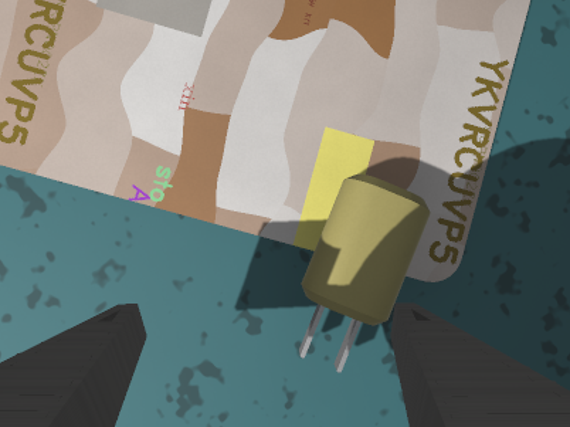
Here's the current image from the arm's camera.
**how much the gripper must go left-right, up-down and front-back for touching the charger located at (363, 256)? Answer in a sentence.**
For the jaws to reach the charger located at (363, 256), they need to travel 2.8 cm right, 0.4 cm up and 2.3 cm forward.

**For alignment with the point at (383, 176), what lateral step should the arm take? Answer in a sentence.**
The off-center distance of the point at (383, 176) from the gripper centerline is 3.8 cm right.

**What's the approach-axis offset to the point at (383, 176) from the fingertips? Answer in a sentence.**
Measured along the approach axis, the fingertips are short of the point at (383, 176) by 5.6 cm.

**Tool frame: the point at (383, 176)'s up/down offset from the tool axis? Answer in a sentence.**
In the gripper frame, the vertical correction needed to align with the point at (383, 176) is 1.6 cm up.

